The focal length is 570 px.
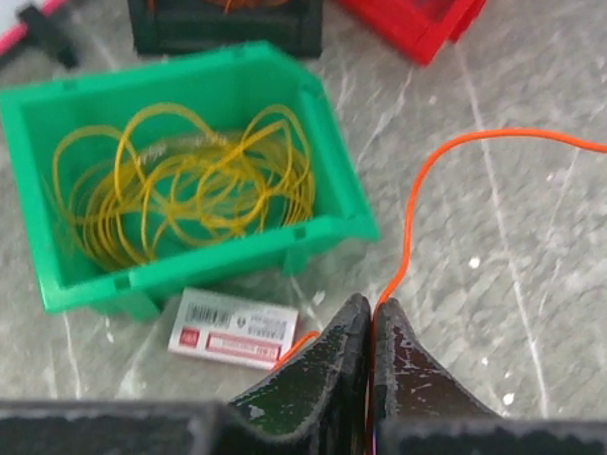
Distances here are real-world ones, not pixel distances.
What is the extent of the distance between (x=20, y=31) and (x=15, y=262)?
0.14 m

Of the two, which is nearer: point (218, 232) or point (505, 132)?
point (218, 232)

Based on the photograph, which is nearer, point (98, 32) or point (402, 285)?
point (402, 285)

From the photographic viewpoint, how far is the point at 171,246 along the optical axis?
14.32 inches

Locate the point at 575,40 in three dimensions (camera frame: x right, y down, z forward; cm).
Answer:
(23.6, -16.3, 46.6)

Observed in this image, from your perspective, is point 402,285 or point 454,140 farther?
point 454,140

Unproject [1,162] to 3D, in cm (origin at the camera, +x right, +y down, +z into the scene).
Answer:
(-18.4, -4.0, 38.9)

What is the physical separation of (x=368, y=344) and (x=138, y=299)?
0.22 metres

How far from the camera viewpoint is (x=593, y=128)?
436mm

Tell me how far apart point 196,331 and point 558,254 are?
0.26 m

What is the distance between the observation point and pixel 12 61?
41.1cm

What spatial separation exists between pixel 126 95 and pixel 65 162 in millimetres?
54

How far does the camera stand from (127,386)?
348 millimetres

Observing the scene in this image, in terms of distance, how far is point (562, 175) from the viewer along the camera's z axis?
1.375ft

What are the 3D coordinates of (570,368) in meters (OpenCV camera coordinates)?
(0.184, 0.098, 0.368)

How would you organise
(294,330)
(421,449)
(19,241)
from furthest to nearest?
(19,241)
(294,330)
(421,449)

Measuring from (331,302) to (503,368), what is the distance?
0.406 feet

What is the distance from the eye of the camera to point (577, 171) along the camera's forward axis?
1.382 ft

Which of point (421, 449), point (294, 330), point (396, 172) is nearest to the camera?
point (421, 449)

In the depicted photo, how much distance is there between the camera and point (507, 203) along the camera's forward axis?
0.41m

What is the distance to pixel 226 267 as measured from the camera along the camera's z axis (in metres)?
0.34

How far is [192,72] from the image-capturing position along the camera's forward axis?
0.33m

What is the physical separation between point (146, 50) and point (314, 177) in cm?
13.6
